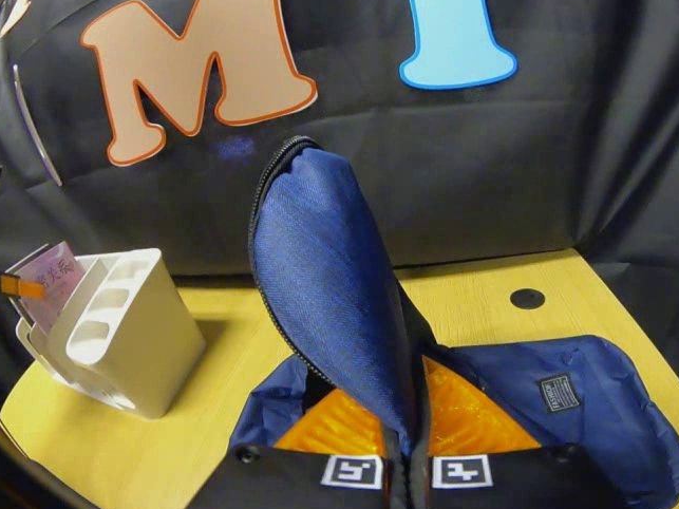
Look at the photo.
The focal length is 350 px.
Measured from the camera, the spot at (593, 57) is 39.6 cm away.
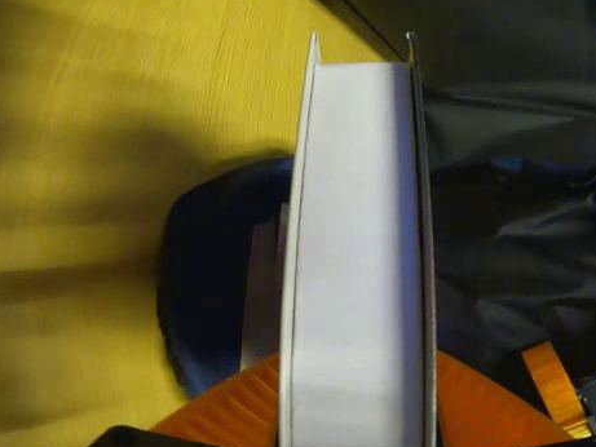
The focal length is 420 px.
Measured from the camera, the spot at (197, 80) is 30.7 cm away.
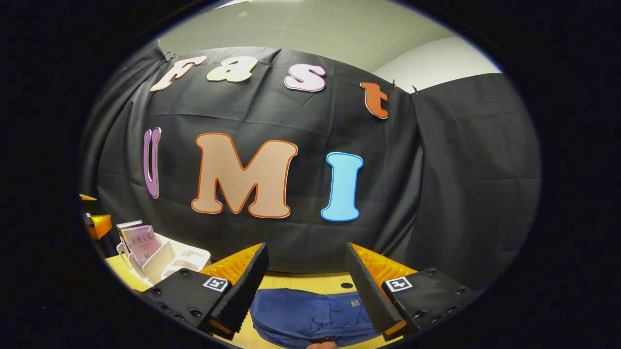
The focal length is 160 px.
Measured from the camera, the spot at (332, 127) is 70.6 cm away.
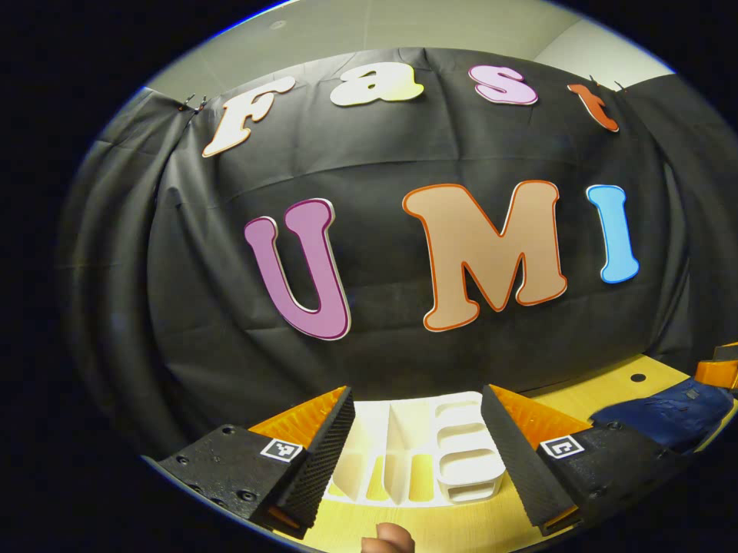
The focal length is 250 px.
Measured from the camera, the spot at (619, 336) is 35.9 cm away.
